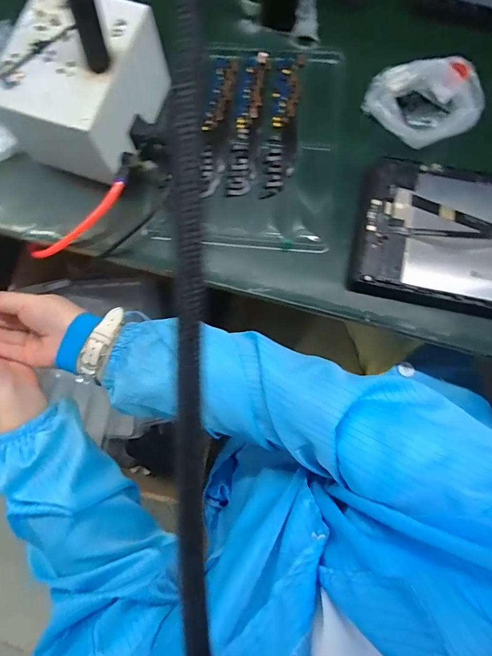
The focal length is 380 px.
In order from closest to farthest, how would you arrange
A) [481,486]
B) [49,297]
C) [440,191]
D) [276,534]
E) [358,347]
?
[481,486] → [276,534] → [49,297] → [440,191] → [358,347]

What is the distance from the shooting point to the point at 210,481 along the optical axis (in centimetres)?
55.4

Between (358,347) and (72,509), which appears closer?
(72,509)

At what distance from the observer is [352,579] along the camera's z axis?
0.705 ft

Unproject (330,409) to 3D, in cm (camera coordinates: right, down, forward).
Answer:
(6.2, 6.0, 28.1)

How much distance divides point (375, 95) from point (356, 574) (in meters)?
0.465

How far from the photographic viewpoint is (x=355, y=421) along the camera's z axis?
11.15 inches

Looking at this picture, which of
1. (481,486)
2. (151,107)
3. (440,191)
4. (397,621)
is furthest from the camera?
(440,191)

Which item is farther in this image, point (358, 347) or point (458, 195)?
point (358, 347)

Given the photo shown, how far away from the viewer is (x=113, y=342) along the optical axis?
316 mm

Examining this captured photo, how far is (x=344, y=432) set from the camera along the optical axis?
28.2cm

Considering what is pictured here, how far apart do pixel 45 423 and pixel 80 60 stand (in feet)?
1.180

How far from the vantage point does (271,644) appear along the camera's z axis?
21.6 cm

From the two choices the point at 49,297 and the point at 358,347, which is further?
the point at 358,347

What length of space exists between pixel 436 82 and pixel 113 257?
0.432 m

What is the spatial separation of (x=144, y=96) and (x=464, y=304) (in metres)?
0.424

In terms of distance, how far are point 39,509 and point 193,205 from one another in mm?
349

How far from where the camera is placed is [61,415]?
0.336m

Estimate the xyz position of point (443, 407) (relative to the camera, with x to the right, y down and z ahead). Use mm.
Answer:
(146, 59, 286)

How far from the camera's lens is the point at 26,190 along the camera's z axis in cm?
47.8

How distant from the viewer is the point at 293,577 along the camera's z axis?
24.0 cm

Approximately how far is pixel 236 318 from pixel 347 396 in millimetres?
430

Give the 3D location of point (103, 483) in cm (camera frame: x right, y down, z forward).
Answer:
(-13.5, 14.7, 35.5)
